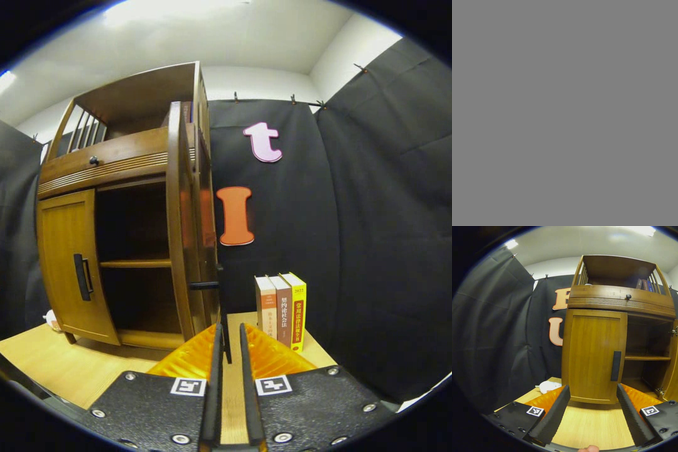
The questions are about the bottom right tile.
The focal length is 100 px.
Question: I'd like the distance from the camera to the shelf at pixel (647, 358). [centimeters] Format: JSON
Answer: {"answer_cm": 33.1}

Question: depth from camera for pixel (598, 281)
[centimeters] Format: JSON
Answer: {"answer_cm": 78.3}

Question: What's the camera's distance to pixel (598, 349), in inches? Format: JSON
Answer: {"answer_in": 16.0}

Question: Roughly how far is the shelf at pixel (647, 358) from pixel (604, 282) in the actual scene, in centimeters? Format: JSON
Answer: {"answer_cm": 84.5}

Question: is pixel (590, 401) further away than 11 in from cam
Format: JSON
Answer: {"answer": true}

